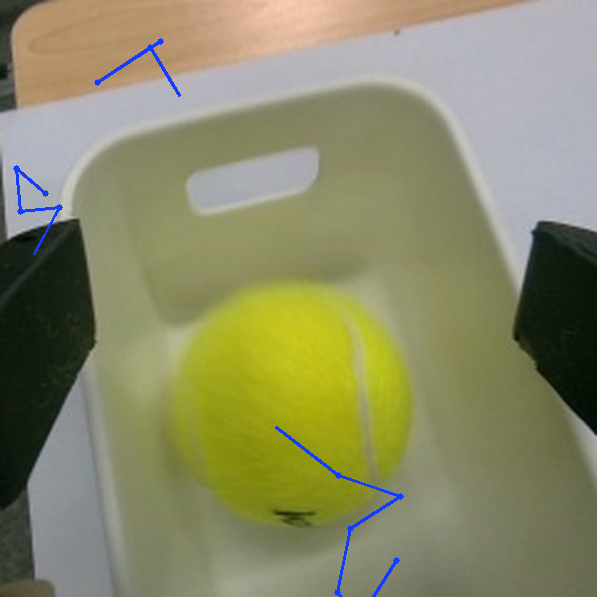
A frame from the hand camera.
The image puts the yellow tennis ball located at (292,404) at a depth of fourteen centimetres.
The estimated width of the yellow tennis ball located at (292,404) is seven centimetres.
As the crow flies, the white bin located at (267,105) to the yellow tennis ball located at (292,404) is eight centimetres.
